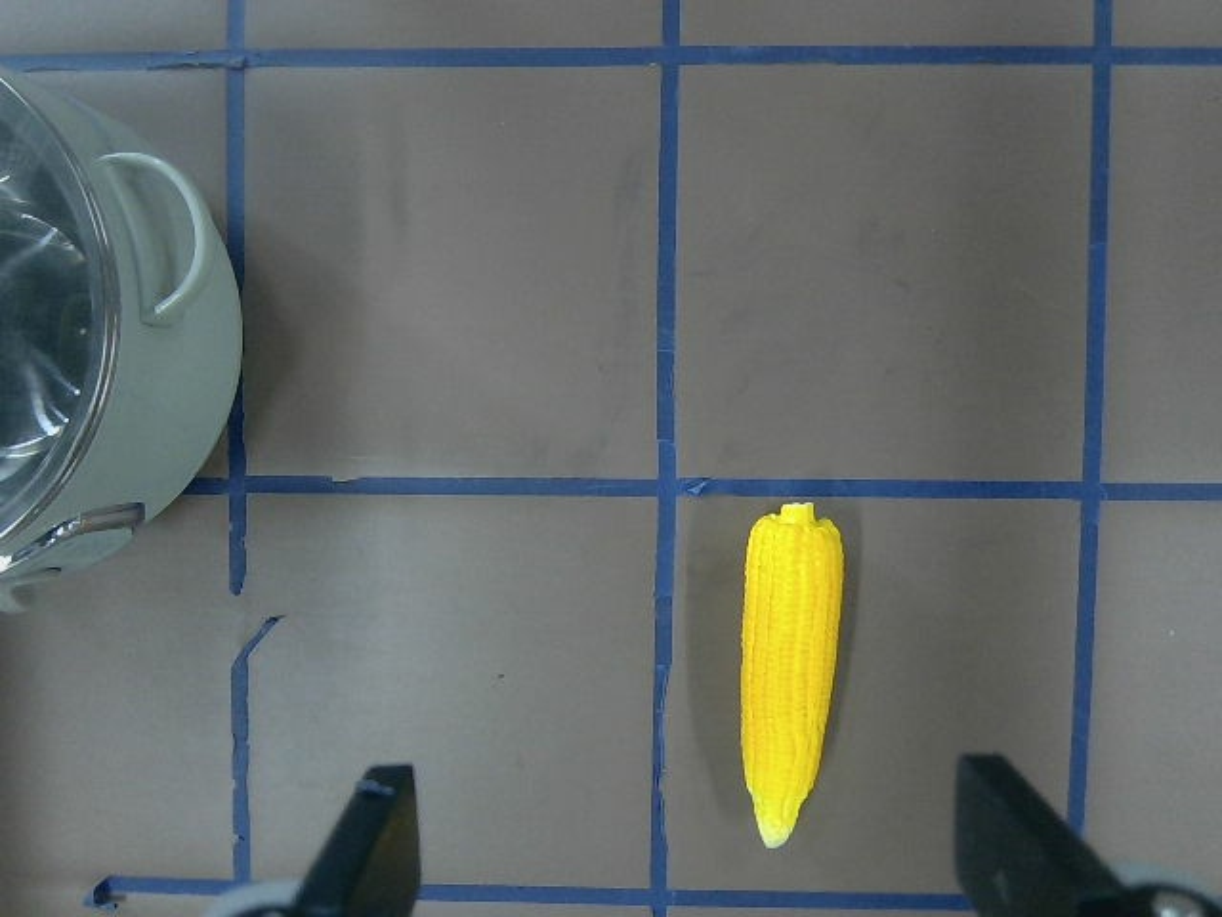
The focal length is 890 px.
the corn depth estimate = 45.9 cm.
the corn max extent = 18.8 cm.
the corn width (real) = 5.0 cm.
